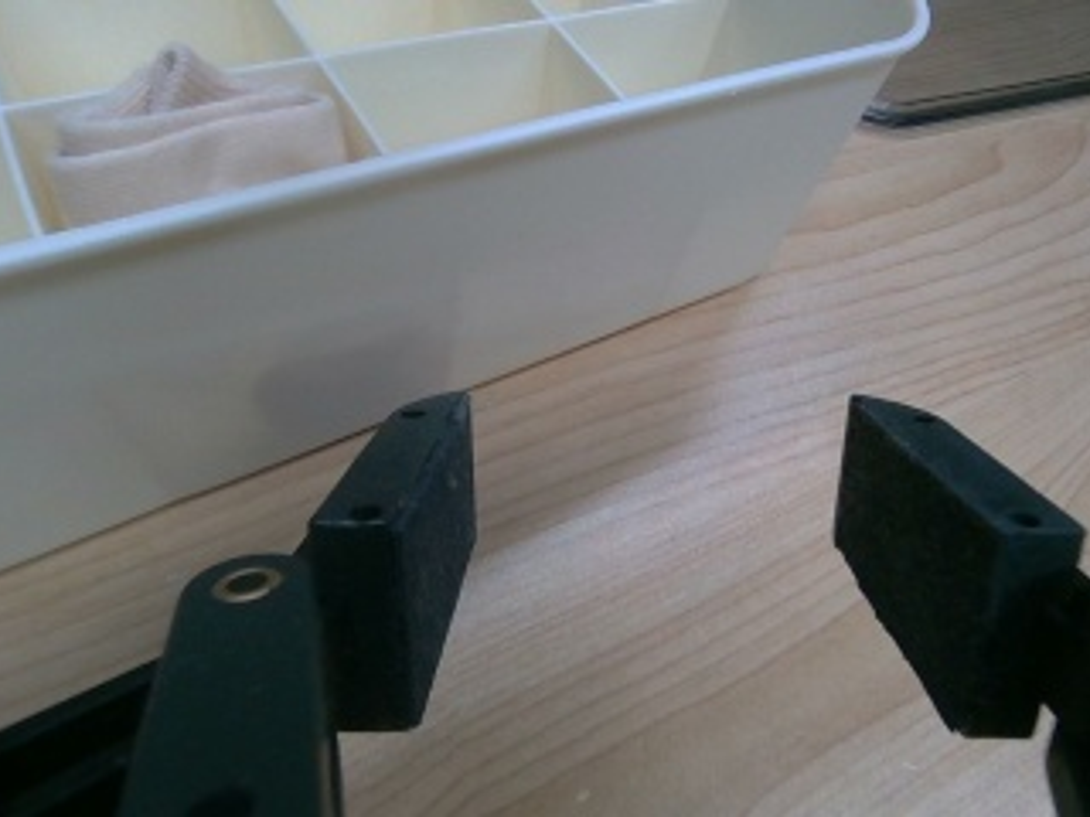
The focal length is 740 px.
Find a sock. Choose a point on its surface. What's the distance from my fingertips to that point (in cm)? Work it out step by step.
Where the fingertips would meet: pixel (649, 458), depth ≈ 11.4 cm
Sock: pixel (185, 131), depth ≈ 12.5 cm
Ahead = object depth − fingertip depth = 12.5 − 11.4 = 1.1 cm
Right of the fingertips ≈ -7.8 cm
Down from the fingertips ≈ -5.5 cm
Total distance = √(ahead² + right² + down²) = √(1.1² + (-7.8)² + (-5.5)²) = 9.6 cm
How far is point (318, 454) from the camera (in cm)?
16.0
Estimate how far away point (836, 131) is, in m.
0.160
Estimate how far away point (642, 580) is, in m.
0.159
